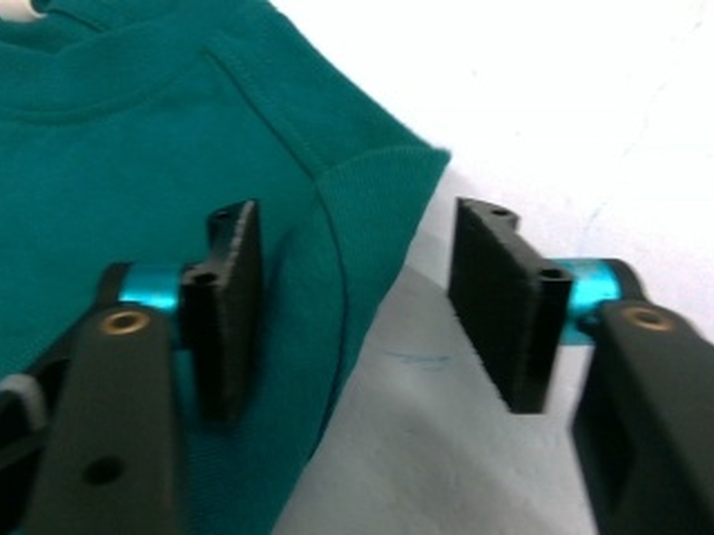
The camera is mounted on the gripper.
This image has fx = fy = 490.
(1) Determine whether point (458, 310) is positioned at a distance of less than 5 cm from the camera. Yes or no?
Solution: No.
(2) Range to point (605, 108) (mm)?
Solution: Somewhere near 129 mm.
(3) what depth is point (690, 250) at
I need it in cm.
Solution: Estimated at 11.1 cm.
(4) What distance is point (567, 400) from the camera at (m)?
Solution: About 0.100 m.
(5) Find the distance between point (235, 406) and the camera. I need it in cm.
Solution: 7.9 cm or so.
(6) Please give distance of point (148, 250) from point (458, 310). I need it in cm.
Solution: They're about 7.2 cm apart.
